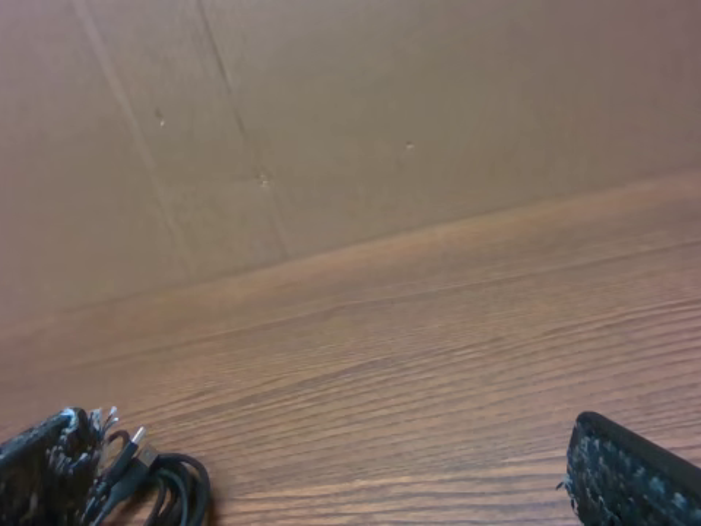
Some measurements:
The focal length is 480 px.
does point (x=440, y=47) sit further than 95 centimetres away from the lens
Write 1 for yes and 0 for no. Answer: 0
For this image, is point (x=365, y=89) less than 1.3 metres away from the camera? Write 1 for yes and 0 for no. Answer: 1
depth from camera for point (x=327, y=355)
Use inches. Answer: About 17.2 inches.
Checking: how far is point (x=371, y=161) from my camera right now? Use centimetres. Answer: It's about 59.5 centimetres away.
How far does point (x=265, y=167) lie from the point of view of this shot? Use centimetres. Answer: It's about 60.6 centimetres away.
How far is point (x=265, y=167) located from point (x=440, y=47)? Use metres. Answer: They're about 0.253 metres apart.
